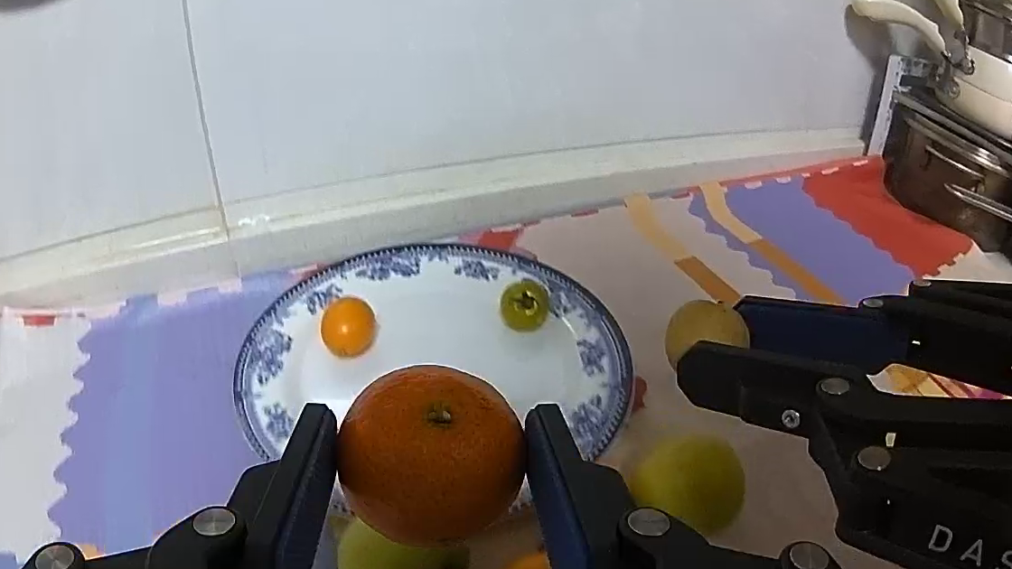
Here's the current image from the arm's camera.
**Question:** Locate a colourful patchwork mat and estimate the distance from the camera (cm).
**Answer:** (148, 368), 31 centimeters

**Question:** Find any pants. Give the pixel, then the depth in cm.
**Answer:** The camera can't see the pants from here.

**Question:** Point to a yellow-green apple.
**Answer:** (401, 567)

**Question:** Camera-to-small olive-green fruit at pixel (525, 305) range? Use a full sentence.
**Answer:** From where the picture was taken, the small olive-green fruit at pixel (525, 305) is about 32 centimeters away.

